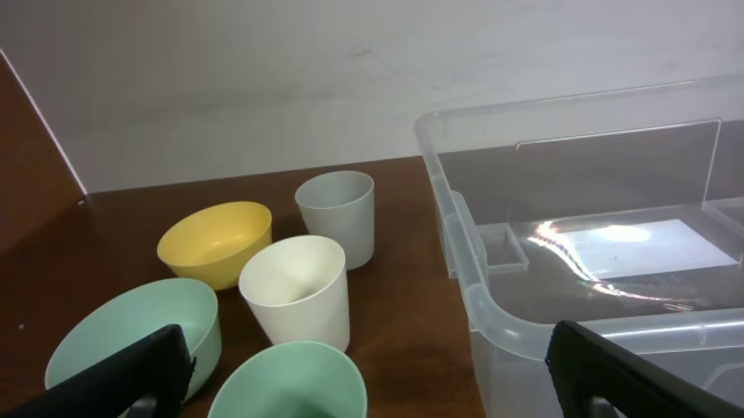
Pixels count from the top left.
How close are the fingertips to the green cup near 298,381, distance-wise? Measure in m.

0.143 m.

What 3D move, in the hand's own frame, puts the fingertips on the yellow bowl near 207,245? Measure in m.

Left 0.196 m, then down 0.161 m, then forward 0.309 m.

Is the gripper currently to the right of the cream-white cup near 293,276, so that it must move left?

Yes.

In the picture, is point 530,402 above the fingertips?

No.

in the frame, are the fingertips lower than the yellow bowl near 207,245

Yes.

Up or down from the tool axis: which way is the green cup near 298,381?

Down.

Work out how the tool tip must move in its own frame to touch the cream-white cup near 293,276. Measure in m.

Left 0.065 m, then down 0.114 m, then forward 0.183 m.

